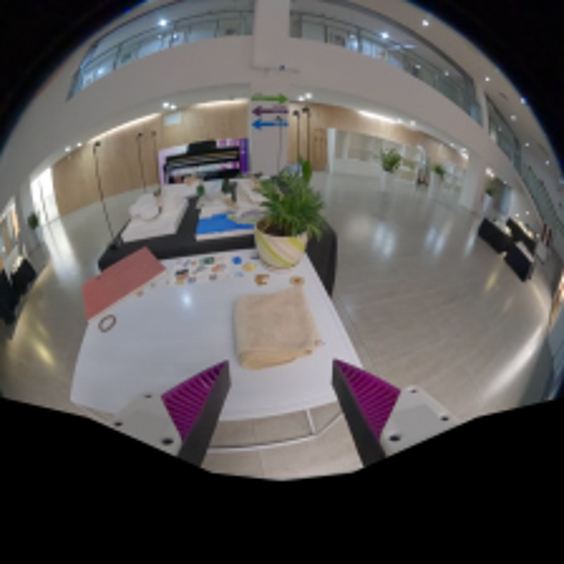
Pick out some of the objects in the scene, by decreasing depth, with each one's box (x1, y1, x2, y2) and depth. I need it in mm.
- green potted plant: [428, 164, 446, 196], 4369 mm
- green potted plant: [380, 149, 403, 191], 4051 mm
- blue cloth: [196, 214, 254, 237], 1025 mm
- red rectangular mat: [83, 247, 166, 320], 699 mm
- green potted plant: [254, 159, 325, 269], 616 mm
- beige folded towel: [234, 287, 322, 370], 536 mm

